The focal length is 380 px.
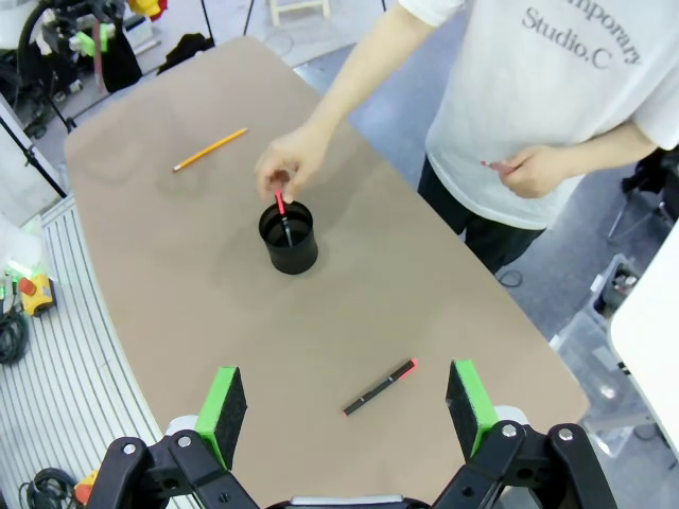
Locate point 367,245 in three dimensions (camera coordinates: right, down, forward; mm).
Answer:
(48, -32, 656)

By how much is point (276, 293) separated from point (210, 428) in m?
0.528

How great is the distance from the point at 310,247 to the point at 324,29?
8.162 feet

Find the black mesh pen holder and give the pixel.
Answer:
(289, 239)

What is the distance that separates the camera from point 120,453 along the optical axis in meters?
0.082

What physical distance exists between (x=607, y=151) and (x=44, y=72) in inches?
125.86

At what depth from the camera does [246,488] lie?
19.62 inches

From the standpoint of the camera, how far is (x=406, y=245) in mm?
654

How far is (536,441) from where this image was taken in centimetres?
9.0

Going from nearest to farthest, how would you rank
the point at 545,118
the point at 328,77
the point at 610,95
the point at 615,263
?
1. the point at 610,95
2. the point at 545,118
3. the point at 615,263
4. the point at 328,77

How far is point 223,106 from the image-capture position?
0.814 meters

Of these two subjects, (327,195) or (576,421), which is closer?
(576,421)

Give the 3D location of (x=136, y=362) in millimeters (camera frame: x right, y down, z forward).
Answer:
(-345, 166, 580)

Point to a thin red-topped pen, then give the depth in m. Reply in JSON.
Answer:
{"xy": [281, 210], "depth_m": 0.564}

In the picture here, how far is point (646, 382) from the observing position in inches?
20.81

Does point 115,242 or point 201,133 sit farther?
point 201,133

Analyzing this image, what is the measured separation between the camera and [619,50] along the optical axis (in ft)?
1.138

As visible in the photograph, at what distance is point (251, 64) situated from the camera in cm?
87.8

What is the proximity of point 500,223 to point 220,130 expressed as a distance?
2.147 ft
